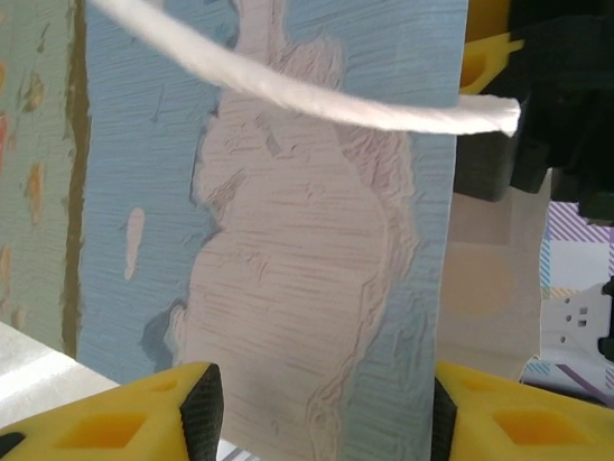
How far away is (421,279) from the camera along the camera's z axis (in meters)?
0.080

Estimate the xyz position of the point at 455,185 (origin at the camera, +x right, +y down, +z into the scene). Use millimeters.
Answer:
(52, -16, 153)

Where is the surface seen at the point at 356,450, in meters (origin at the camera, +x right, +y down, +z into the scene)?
(0.010, 0.043, 0.086)

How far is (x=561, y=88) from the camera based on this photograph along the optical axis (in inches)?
4.04

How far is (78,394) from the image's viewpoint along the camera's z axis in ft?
0.975

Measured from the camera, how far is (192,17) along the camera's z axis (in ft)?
0.370

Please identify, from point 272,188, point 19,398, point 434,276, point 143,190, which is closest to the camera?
point 434,276

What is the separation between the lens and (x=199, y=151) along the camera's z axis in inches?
4.41

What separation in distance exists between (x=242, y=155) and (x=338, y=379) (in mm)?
54

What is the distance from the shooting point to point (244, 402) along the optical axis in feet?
0.334

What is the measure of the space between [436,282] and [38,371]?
28.6 centimetres

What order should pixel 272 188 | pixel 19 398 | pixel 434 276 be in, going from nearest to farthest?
pixel 434 276, pixel 272 188, pixel 19 398

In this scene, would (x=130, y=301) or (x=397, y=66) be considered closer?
(x=397, y=66)

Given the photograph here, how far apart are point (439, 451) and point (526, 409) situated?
0.017m

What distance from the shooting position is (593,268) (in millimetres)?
702

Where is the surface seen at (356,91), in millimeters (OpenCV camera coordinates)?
(10, -28, 87)

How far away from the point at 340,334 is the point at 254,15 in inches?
2.94

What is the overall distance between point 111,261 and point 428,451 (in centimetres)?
10.4

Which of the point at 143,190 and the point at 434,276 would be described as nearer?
the point at 434,276

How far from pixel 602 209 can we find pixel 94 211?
15.3 cm

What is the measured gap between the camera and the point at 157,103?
12.2cm

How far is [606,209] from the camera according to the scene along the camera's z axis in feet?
0.398
